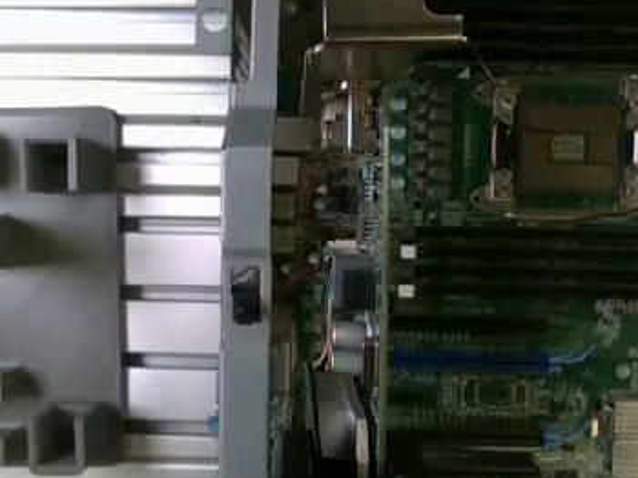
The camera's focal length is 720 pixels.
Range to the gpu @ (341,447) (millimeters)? 139 millimeters
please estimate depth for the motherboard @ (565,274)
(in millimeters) 391 millimeters
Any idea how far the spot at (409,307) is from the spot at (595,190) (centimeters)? 11.7 centimeters
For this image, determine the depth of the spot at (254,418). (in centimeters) 24.2 centimeters
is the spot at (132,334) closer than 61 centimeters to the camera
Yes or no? yes
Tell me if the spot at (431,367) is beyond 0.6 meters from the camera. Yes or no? no
